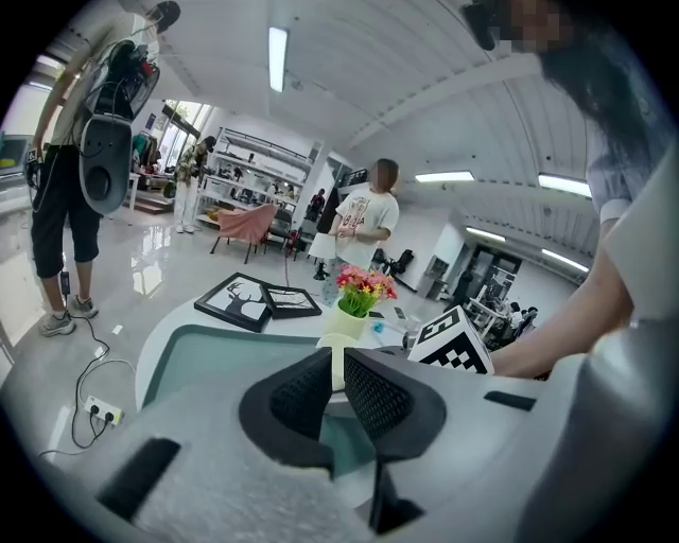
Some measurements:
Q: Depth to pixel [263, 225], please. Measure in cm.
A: I'd estimate 200.5 centimetres.
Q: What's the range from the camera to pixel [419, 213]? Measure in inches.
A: Maybe 188.8 inches.
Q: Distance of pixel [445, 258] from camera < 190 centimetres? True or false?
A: False.
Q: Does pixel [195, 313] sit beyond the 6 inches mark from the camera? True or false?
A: True.
